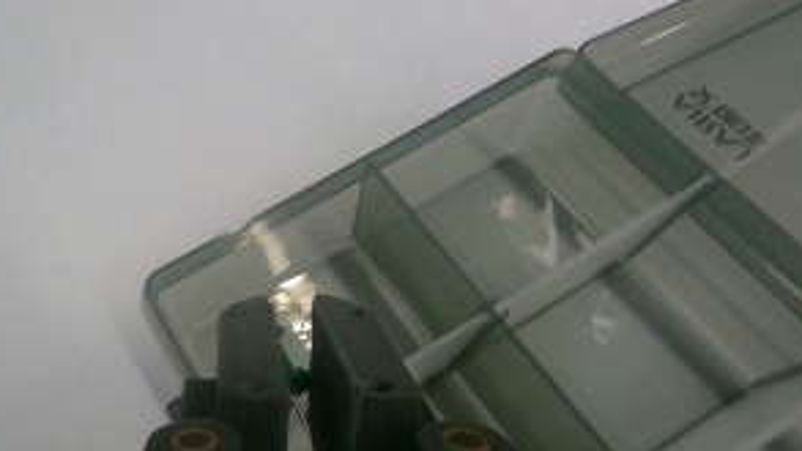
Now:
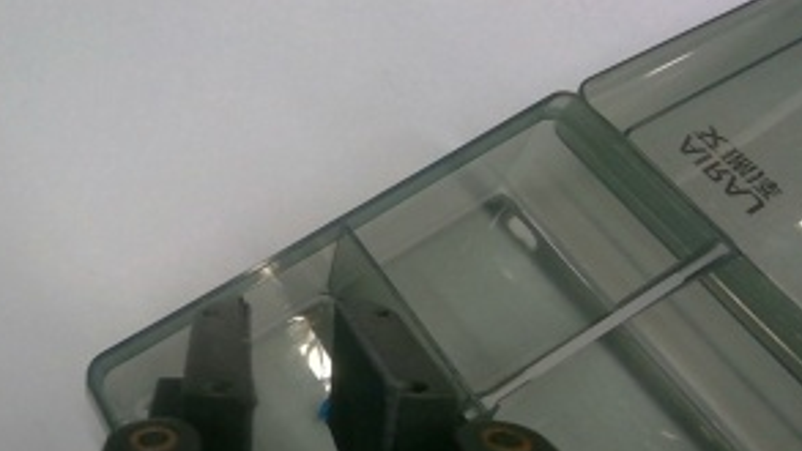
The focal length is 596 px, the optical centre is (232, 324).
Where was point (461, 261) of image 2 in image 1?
[475, 211]
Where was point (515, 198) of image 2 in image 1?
[525, 158]
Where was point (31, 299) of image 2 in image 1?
[86, 248]
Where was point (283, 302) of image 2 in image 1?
[309, 246]
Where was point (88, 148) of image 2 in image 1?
[136, 118]
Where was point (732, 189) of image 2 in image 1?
[721, 140]
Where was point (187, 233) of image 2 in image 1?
[226, 190]
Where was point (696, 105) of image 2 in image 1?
[689, 68]
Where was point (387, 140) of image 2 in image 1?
[406, 108]
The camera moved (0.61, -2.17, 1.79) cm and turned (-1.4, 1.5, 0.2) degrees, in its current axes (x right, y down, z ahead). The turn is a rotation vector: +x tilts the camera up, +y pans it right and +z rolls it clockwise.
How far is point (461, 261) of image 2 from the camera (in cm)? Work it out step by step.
In image 1: (475, 211)
Lens distortion: small
With the camera's turn undone = (475, 211) rotated by (1.4, -1.5, -0.2) degrees = (458, 196)
Disparity in y = 196 - 261 = -65 px
Pixels from centre = 196 - 324 = -128 px
Depth = (focal length * move down - pixels from centre * move ahead) / disparity = (596 * (-2.17) - (-128) * 1.79) / (-65) = (-1293.32 - (-229.12)) / (-65) = -1064.2 / (-65) = 16.4 cm
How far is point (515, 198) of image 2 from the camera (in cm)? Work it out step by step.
In image 1: (525, 158)
Lens distortion: small
With the camera's turn undone = (525, 158) rotated by (1.4, -1.5, -0.2) degrees = (507, 143)
Disparity in y = 143 - 198 = -55 px
Pixels from centre = 143 - 324 = -181 px
Depth = (focal length * move down - pixels from centre * move ahead) / disparity = (596 * (-2.17) - (-181) * 1.79) / (-55) = (-1293.32 - (-323.99)) / (-55) = -969.33 / (-55) = 17.6 cm
